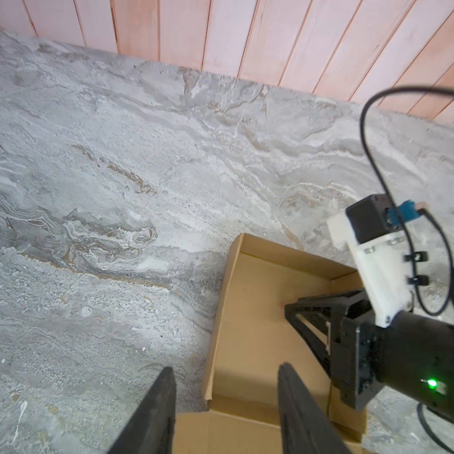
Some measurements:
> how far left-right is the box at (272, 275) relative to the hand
right by 57 millimeters
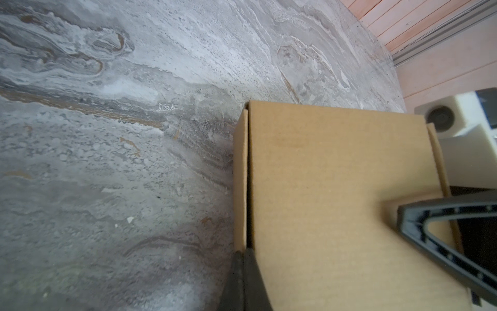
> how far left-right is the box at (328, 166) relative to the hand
right by 56 millimeters
